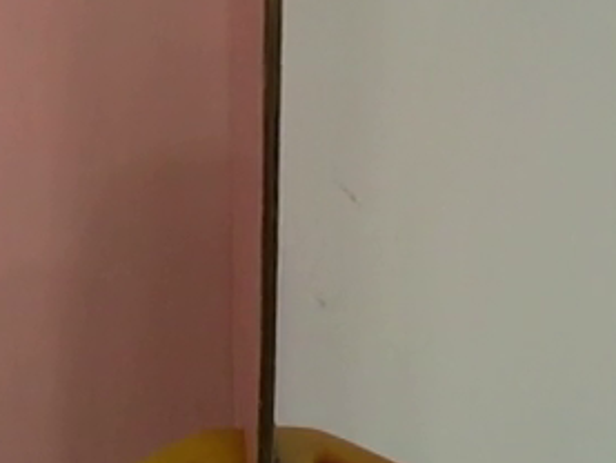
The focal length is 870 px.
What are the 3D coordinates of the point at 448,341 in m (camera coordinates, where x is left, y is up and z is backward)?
(-0.056, -0.044, -0.361)

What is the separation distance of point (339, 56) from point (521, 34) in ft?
0.38

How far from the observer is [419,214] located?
34.3cm

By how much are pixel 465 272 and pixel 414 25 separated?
4.11 inches

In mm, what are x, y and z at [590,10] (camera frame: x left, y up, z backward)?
(-136, 107, -420)

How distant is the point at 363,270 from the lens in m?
0.32

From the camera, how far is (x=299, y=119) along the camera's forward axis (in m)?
0.29

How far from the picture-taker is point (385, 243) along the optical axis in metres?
0.33

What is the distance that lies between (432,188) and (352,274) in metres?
0.05

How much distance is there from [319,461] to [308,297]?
0.22 m

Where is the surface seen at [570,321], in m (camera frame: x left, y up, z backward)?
(-0.124, -0.042, -0.426)

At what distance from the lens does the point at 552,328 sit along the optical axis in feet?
1.36

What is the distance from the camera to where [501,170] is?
37.8cm

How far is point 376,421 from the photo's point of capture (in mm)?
335

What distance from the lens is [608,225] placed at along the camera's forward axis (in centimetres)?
44.6

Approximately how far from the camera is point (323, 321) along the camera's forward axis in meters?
0.31
